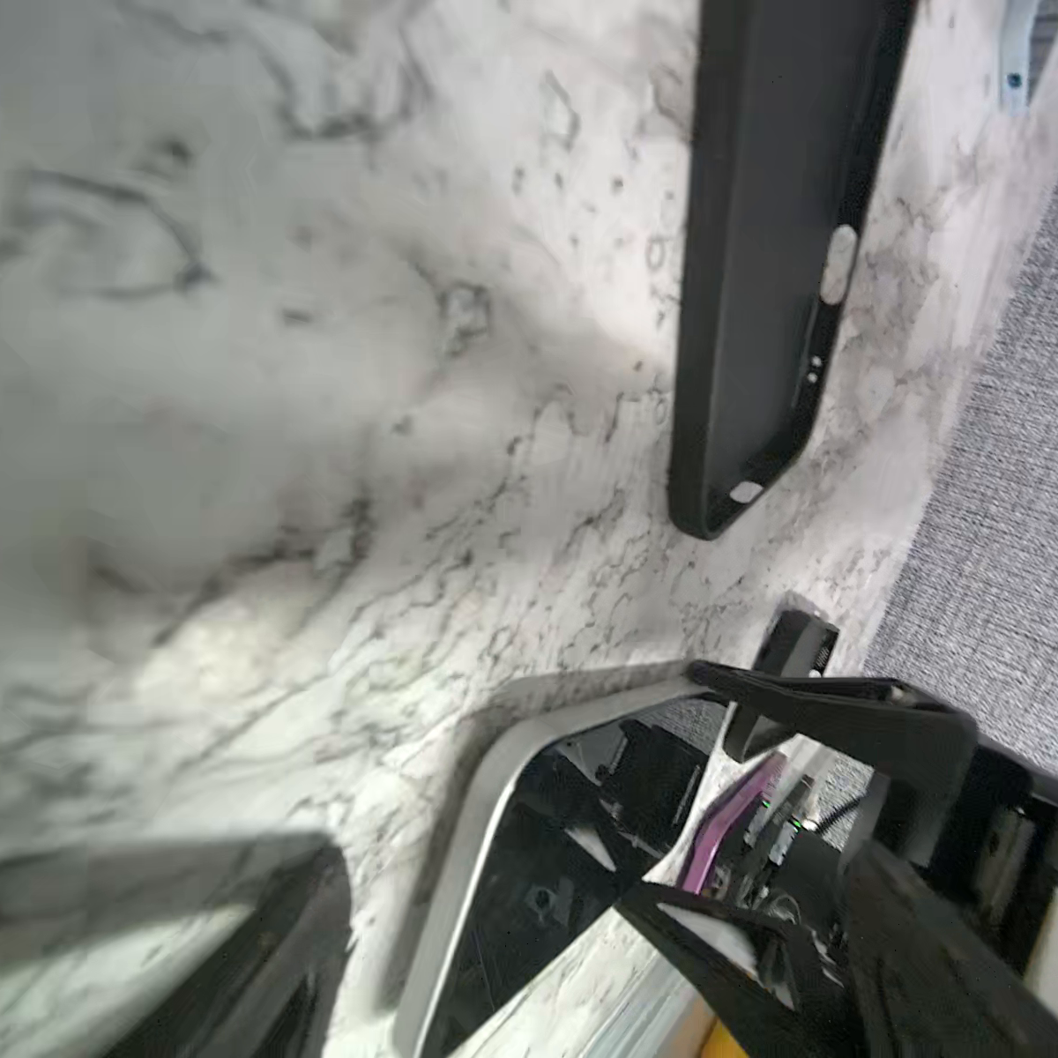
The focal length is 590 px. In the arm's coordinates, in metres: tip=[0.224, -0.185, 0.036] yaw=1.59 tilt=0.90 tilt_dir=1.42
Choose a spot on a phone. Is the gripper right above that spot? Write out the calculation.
Phone: pixel (581, 795)
Going straight down, the gripper lands at: (445, 766)
Offset right in the picture ≈ 0.028 m
Offset up in the picture ≈ -0.032 m
Picture right, in the arm's axes = (cos(yaw), sin(yaw)) = (cos(1.59), sin(1.59)) = (-0.019, 1.000)
Picture up, in the arm's axes = (-sin(yaw), cos(yaw)) = (-1.000, -0.019)
Move = offset right · picture right + offset up · picture up = 0.028 · (-0.019, 1.000) + (-0.032) · (-1.000, -0.019) = (0.031, 0.029) m
Goal = tip + move = (0.224, -0.185) + (0.031, 0.029) = (0.255, -0.156) m
Length of the move = √(0.031² + 0.029²) = 0.042 m
Lined up (within 0.02 m)? 0.042 ≥ 0.02, so no
